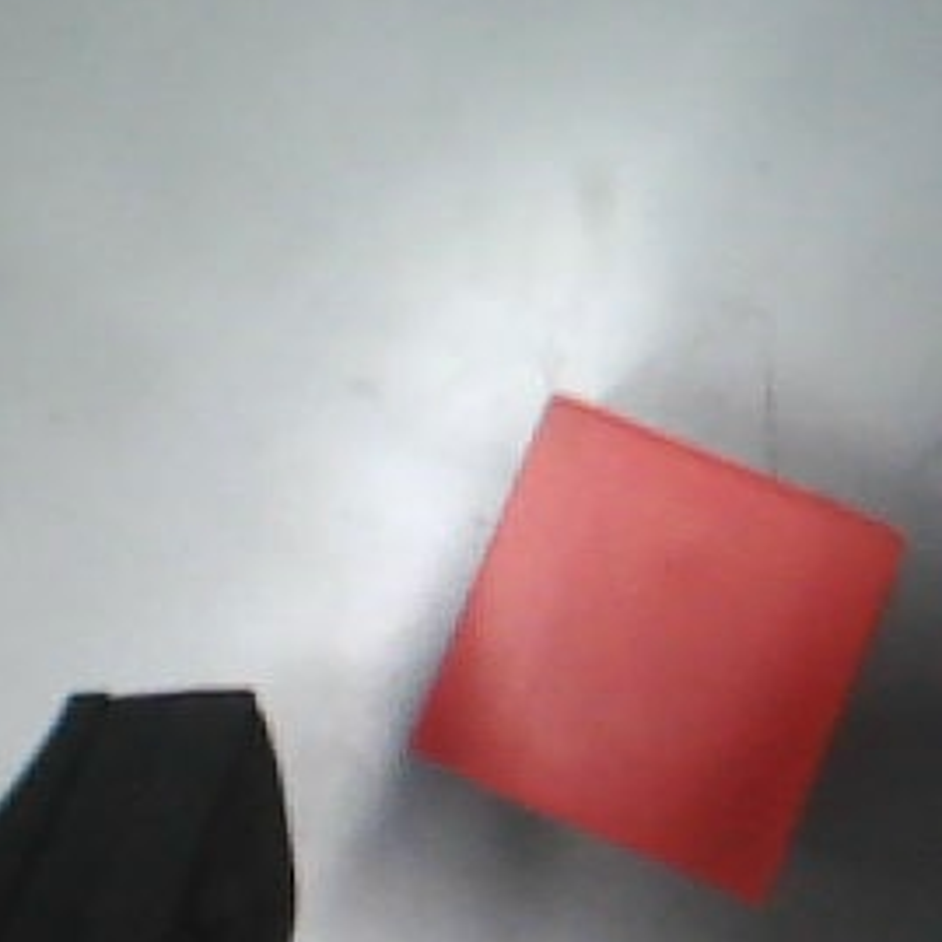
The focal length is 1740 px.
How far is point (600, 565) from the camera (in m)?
0.156
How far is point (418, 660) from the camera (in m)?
0.192
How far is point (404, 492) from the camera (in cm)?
19.4
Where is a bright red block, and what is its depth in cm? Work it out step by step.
Position in the image: (674, 607)
Endpoints: (587, 827), (732, 463)
Size in pixels = sqrt((732 - 587)^2 + (827 - 463)^2) = 392 px
Actual size: about 3.5 cm
Depth = focal length * actual size / size in pixels = 1740 * 3.5 / 392 = 15.5 cm
